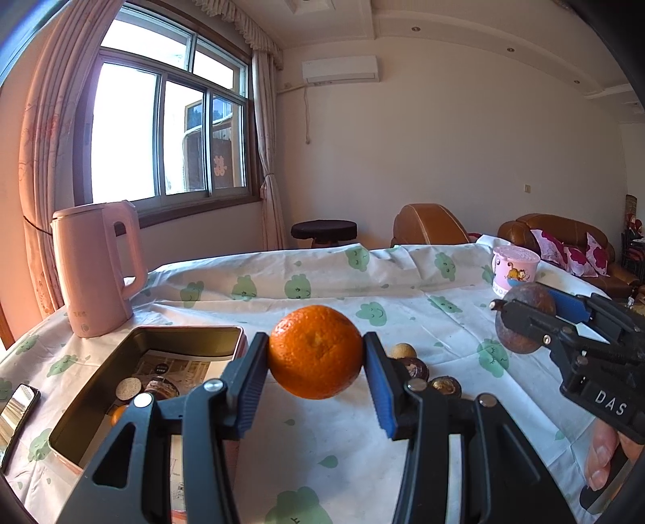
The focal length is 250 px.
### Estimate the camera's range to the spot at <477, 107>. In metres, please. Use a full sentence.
The estimated depth of the spot at <477, 107> from the camera is 1.728 m.

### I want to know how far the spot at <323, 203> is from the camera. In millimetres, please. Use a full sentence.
The estimated depth of the spot at <323, 203> from the camera is 2513 mm.

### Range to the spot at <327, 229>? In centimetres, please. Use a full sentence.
The distance from the camera to the spot at <327, 229> is 206.6 cm.

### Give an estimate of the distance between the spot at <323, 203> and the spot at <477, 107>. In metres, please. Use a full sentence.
The distance of the spot at <323, 203> from the spot at <477, 107> is about 2.101 m.

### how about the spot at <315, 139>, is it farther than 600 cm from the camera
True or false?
false

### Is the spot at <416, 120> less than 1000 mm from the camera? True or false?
false

